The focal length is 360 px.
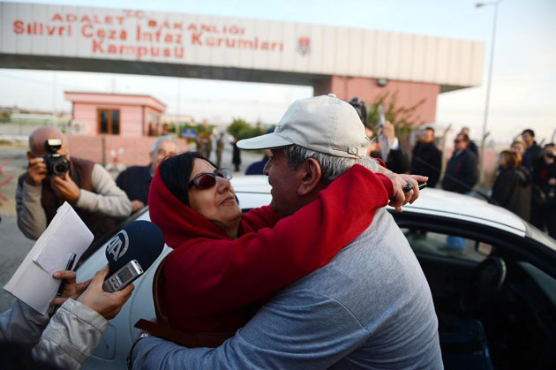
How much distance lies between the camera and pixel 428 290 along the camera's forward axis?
116cm

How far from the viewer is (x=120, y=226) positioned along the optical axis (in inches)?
88.7

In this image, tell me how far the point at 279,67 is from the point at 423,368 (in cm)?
1397

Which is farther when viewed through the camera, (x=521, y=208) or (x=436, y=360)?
(x=521, y=208)

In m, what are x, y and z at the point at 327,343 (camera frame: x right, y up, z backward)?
(0.13, -0.42, -0.96)

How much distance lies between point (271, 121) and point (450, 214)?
6481cm

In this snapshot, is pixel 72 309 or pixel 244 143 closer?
pixel 72 309

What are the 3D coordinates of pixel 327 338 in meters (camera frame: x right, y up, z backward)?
(0.13, -0.41, -0.96)

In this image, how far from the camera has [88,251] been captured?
82.7 inches

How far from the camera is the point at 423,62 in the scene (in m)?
14.8

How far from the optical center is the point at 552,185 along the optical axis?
664 centimetres

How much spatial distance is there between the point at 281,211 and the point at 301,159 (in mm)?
230

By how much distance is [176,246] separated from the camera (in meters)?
1.31

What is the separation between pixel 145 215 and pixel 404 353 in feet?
5.37

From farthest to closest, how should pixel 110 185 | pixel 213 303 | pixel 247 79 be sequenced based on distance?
1. pixel 247 79
2. pixel 110 185
3. pixel 213 303

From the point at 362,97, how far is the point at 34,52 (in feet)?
41.8

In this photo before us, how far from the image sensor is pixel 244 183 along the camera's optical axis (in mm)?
2434

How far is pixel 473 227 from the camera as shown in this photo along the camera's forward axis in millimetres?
1938

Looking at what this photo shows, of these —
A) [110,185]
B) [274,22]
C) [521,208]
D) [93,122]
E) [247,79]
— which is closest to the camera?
[110,185]

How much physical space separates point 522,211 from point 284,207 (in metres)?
5.90

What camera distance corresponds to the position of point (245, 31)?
14.0m

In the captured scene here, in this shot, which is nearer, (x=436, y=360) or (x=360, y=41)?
(x=436, y=360)

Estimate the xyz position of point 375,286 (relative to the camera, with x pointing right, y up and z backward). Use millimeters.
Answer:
(268, -279, -990)
